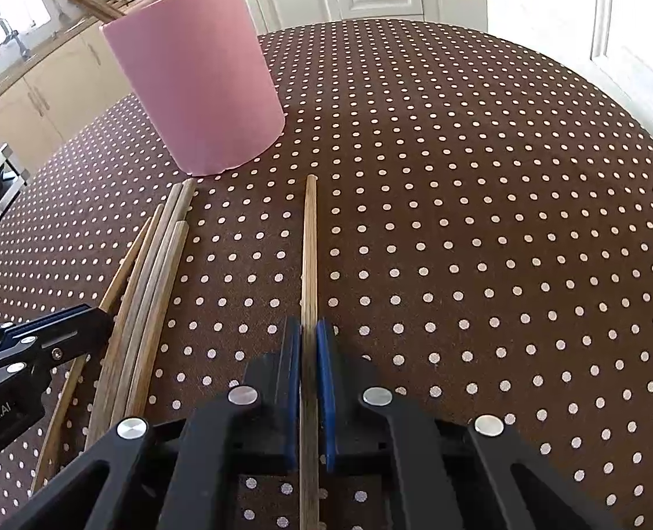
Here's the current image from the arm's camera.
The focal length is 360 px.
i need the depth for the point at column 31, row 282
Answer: Approximately 18.3 cm
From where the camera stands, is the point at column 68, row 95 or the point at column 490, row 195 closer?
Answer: The point at column 490, row 195
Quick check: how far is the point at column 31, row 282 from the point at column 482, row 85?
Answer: Approximately 33.8 cm
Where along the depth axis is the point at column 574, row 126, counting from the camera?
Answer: Approximately 16.9 cm
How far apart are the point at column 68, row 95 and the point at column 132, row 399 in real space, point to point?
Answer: Approximately 177.3 cm
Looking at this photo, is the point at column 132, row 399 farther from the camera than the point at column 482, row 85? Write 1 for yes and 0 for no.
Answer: 0
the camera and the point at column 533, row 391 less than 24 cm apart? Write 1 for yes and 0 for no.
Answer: 1
